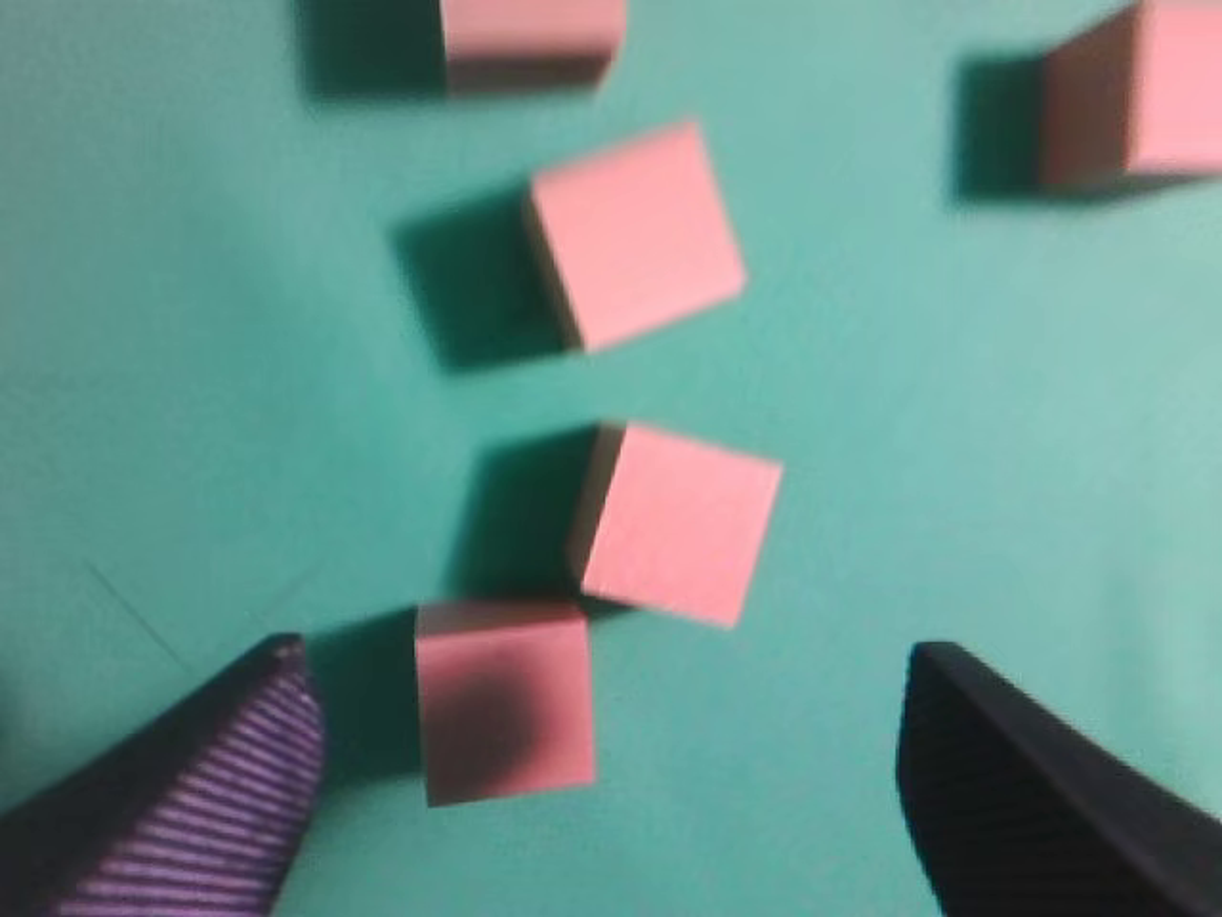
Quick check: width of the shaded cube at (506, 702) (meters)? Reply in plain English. The shaded cube at (506, 702) has a width of 0.033 meters.
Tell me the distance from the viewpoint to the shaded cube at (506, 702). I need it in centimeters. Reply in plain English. From the lens, the shaded cube at (506, 702) is about 17.6 centimeters away.
